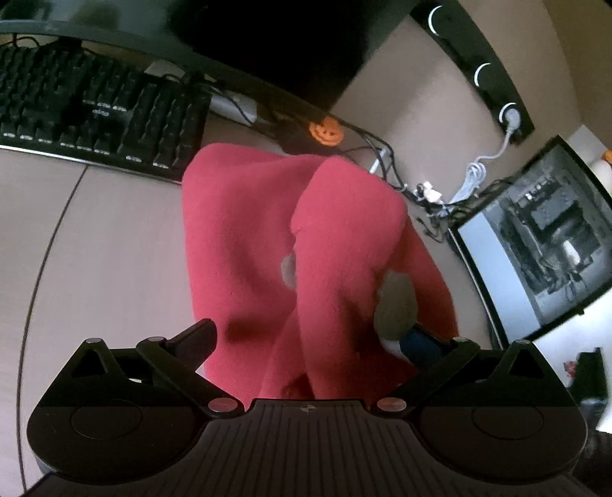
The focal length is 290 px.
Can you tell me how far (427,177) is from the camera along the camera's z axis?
0.612m

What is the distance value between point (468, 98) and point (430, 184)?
0.763ft

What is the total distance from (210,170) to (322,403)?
0.208m

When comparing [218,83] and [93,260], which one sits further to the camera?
[218,83]

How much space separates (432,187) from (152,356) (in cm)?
67.8

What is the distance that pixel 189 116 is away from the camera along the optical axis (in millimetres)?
258

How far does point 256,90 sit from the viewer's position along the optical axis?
0.917 ft

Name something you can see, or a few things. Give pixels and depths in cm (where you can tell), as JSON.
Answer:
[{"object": "black socket strip", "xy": [482, 73], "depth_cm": 36.7}, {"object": "red fleece garment", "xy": [249, 237]}, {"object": "dark monitor", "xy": [268, 38], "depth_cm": 23.4}, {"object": "beige desk", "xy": [96, 268], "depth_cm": 17.0}, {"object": "orange pumpkin ornament", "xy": [325, 130]}, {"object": "black keyboard", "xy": [88, 103], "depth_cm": 19.1}]

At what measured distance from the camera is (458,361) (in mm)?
78

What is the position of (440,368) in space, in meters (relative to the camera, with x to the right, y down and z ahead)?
(0.041, 0.034, 0.076)

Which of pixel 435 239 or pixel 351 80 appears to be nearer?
pixel 351 80

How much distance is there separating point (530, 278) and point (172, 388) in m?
0.673

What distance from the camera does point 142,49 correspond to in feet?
0.666

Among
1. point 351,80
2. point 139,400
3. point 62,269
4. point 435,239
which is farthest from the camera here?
point 435,239

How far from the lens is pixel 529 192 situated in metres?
0.509

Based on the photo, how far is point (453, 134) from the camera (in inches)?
20.46

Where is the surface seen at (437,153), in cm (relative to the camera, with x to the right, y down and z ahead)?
(29.3, -21.8, 55.8)

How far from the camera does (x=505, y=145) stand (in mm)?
466
